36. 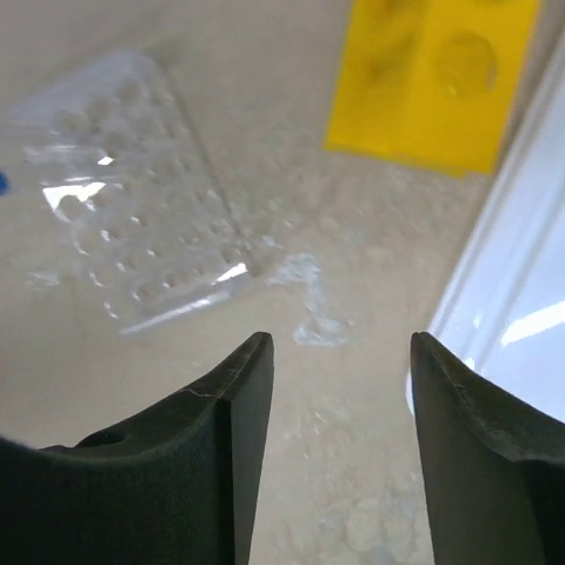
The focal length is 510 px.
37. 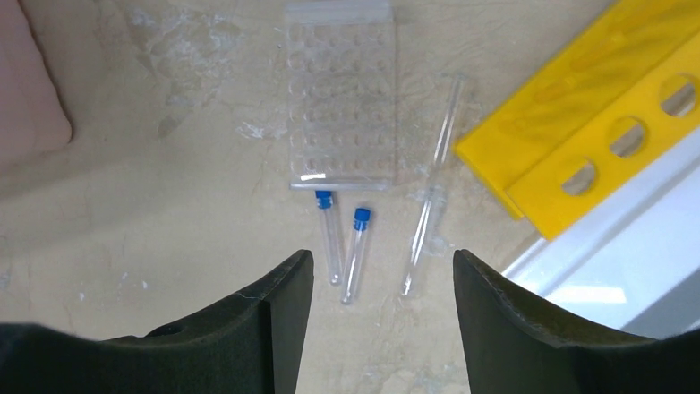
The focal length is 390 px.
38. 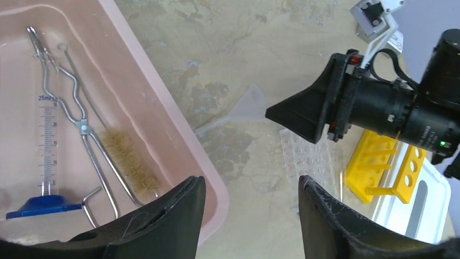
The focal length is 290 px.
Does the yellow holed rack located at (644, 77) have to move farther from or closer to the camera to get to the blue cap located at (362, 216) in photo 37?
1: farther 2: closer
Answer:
1
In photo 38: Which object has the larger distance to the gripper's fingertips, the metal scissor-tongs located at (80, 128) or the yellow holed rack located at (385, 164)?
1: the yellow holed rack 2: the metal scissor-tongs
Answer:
1
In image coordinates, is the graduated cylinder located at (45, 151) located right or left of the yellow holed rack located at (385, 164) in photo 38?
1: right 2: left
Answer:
2
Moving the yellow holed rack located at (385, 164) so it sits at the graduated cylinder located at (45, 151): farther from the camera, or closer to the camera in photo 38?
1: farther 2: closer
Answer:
2
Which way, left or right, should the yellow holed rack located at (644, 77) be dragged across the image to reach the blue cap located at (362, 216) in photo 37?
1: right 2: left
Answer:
2
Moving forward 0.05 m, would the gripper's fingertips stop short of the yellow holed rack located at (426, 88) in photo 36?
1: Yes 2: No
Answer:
1
